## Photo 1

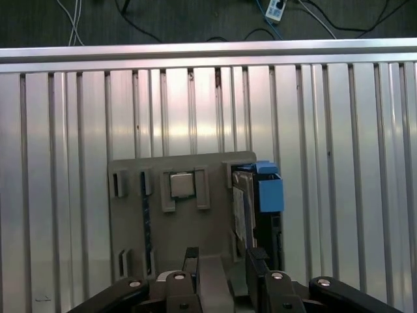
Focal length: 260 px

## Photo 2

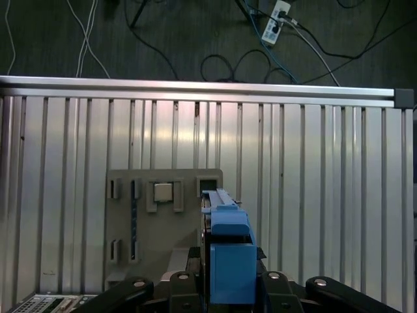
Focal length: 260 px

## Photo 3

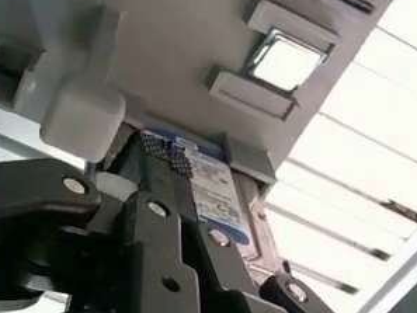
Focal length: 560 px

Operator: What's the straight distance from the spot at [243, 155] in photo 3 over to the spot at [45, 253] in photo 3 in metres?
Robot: Looks like 0.271m.
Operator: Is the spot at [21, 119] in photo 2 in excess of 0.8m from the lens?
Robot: no
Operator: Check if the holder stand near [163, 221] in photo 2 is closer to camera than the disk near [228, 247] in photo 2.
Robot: no
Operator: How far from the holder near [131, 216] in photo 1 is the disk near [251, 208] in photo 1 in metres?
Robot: approx 0.199m
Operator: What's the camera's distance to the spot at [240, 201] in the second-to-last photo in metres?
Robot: Estimated at 0.467m.
